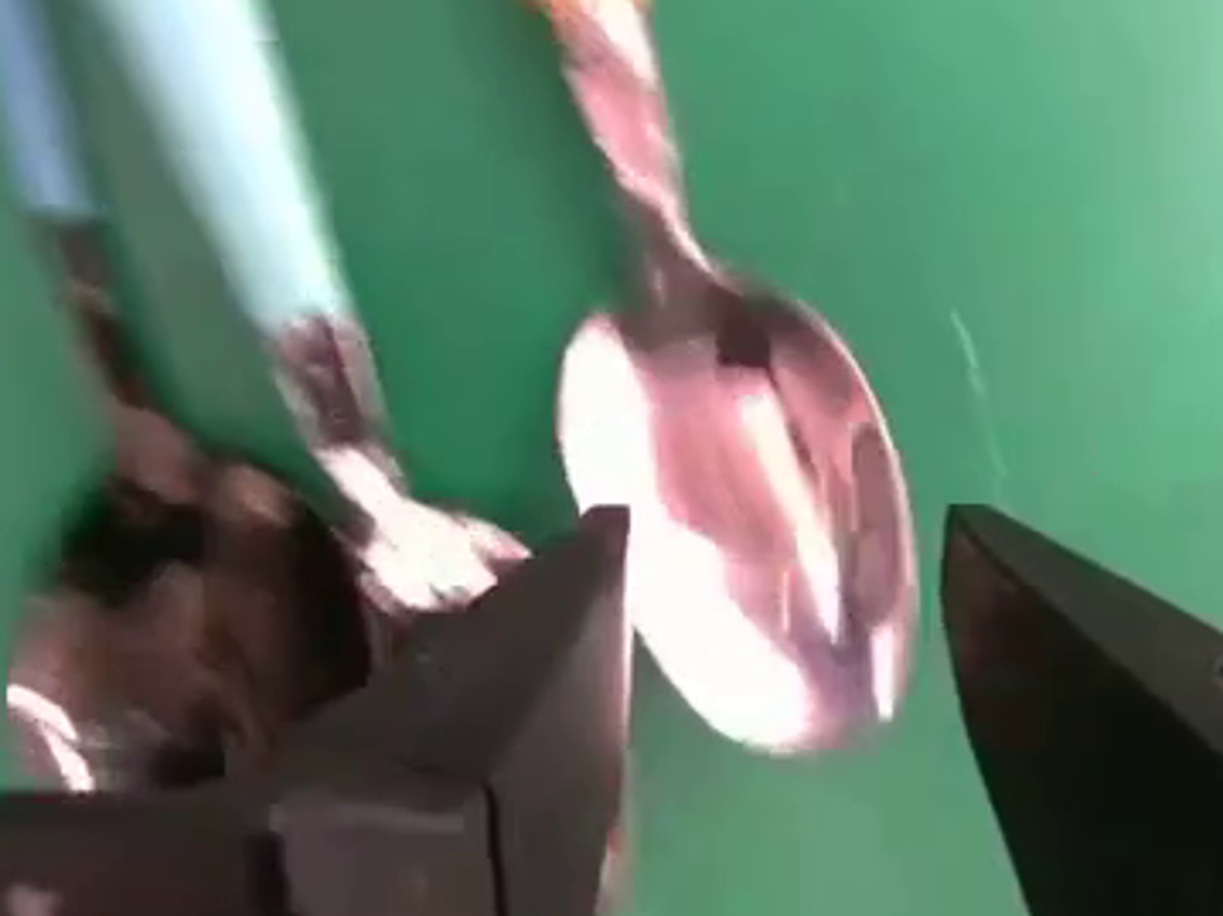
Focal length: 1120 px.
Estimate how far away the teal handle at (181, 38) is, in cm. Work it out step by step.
Real size ≈ 1.7 cm
Edge pixels: (126, 64), (259, 4)
Size in pixels = √((259 − 126)² + (64 − 4)²) = 146 px
Distance = focal length × real size / size in pixels = 1120 × 1.7 / 146 = 13.0 cm
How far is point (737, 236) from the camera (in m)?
0.155
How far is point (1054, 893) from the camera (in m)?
0.084
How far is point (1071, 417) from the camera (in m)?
0.166
